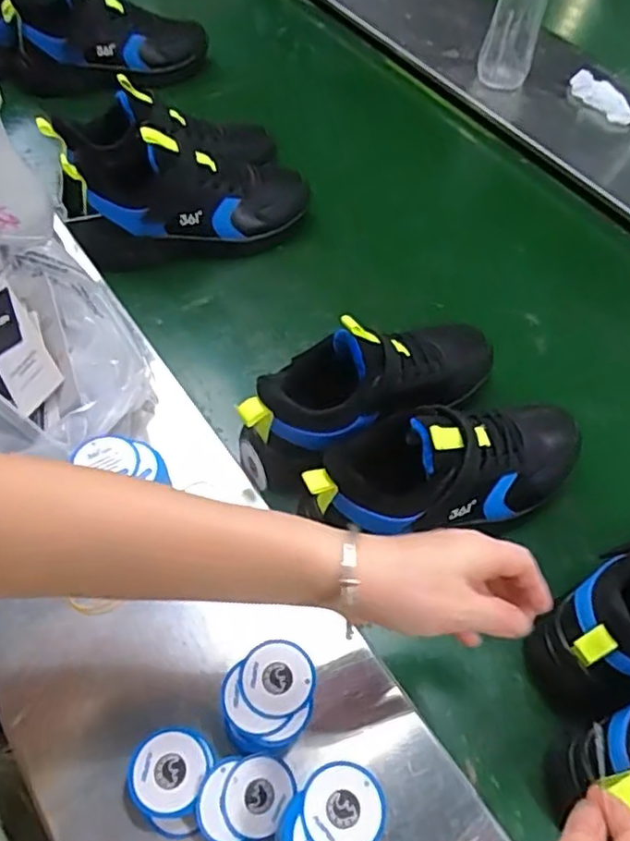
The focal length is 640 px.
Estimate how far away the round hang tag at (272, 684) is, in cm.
41.6
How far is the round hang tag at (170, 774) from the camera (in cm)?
40.1
